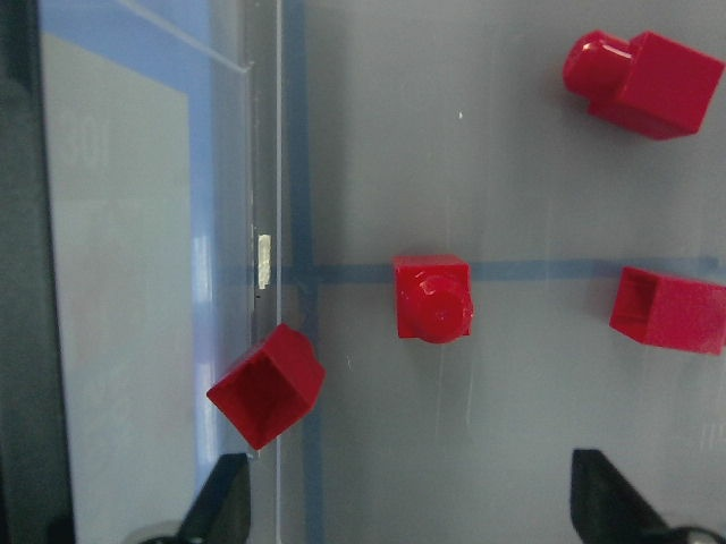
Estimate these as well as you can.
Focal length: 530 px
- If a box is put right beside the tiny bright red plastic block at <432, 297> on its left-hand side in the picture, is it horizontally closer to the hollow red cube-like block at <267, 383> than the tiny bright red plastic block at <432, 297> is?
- yes
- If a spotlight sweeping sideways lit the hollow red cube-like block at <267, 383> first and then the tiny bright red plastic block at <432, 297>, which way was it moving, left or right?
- right
